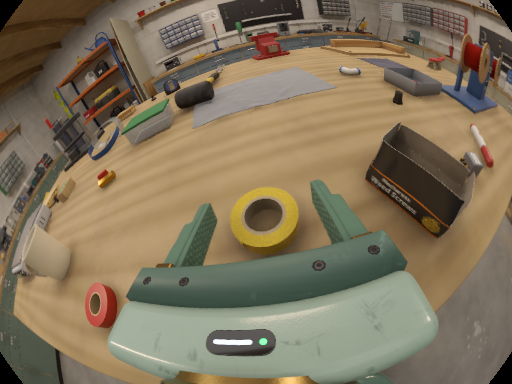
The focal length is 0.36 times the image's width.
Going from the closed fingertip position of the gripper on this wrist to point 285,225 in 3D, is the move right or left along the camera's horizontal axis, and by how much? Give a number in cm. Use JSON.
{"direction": "right", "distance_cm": 2.0}

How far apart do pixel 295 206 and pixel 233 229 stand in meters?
0.058

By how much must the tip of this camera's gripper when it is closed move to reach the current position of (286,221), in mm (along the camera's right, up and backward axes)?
(21, -16, 3)

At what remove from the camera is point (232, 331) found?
0.039 meters

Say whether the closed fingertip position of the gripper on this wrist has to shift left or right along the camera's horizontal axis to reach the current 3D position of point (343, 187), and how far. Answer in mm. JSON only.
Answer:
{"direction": "right", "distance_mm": 89}

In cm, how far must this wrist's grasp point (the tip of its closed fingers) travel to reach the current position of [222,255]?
6.4

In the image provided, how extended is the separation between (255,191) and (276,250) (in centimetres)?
6.1

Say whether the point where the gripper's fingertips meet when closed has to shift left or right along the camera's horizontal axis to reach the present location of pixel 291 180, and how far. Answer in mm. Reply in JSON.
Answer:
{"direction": "right", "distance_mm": 35}

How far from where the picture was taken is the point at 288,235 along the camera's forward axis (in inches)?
5.57

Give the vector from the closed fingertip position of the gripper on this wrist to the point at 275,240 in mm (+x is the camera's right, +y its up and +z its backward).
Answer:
(11, -30, 11)

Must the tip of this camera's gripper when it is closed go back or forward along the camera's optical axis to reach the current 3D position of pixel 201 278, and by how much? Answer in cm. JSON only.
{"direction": "back", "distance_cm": 9.1}

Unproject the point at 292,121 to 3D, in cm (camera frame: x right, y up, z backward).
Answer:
(6.0, 11.6, -27.9)

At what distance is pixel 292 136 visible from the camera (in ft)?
0.828

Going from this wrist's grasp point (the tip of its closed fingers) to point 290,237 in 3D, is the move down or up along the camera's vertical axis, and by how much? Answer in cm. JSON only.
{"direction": "down", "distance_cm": 2.9}

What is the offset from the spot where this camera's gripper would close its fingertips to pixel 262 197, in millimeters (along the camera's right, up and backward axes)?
(2, 3, -19)

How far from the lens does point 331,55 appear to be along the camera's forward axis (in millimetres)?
589

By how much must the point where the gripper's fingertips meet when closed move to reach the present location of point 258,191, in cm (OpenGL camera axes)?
(-0.2, 0.9, -2.5)

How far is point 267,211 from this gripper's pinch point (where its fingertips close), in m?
0.033

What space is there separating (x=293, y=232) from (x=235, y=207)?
0.195 ft

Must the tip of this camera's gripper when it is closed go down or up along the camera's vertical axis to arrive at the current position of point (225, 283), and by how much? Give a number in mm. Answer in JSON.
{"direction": "down", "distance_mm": 23}
